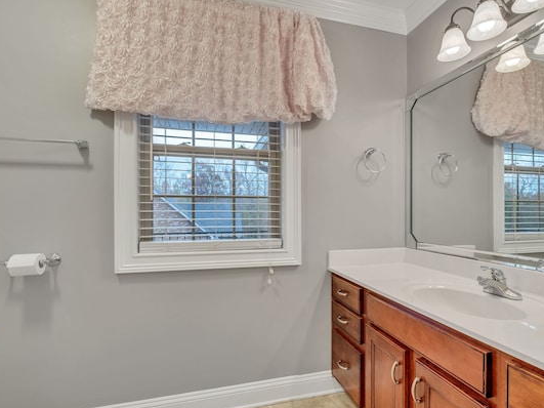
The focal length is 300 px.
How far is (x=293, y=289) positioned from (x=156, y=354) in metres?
0.84

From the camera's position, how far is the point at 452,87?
5.56 ft

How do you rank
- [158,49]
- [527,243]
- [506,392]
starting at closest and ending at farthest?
[506,392], [527,243], [158,49]

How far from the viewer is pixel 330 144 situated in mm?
1915

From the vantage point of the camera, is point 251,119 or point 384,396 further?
point 251,119

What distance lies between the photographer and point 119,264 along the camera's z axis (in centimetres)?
162

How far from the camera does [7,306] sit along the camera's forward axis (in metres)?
1.54

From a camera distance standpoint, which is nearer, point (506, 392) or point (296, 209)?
point (506, 392)

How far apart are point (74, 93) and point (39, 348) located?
1.30m

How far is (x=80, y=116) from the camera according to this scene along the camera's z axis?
5.27 ft

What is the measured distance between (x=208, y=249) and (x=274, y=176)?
1.94ft

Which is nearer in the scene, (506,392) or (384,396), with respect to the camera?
(506,392)

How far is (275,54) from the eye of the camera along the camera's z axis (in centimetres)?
174

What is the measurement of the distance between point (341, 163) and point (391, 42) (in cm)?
91

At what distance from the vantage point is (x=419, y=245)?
1.93 metres

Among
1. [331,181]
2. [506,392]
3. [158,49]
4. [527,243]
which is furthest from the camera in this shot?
[331,181]

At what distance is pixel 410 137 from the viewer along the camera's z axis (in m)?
2.01

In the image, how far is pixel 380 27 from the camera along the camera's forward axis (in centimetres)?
200

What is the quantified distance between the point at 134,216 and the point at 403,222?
65.6 inches

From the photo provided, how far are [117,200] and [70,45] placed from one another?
0.81 meters

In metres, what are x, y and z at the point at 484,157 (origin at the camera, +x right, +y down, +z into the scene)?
(1.09, -0.24, 1.53)

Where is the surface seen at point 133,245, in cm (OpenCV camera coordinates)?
(-73, 22, 164)

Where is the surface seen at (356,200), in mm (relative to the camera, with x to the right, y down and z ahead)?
(545, -22, 1946)
